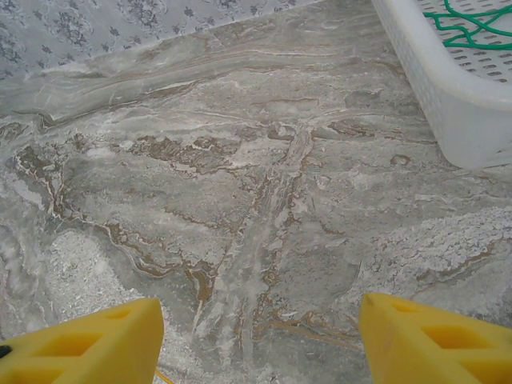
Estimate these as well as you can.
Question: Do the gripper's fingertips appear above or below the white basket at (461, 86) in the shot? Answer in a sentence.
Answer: In the shot, the gripper's fingertips are below the white basket at (461, 86).

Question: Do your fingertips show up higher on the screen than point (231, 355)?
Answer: Yes.

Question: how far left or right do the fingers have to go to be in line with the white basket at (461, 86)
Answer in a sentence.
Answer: The side offset from the fingertips to the white basket at (461, 86) works out to 8.9 centimeters right.

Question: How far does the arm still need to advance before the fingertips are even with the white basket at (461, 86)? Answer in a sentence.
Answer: The white basket at (461, 86) lies ahead of the gripper tips, along the gripper axis, by 7.4 centimeters.

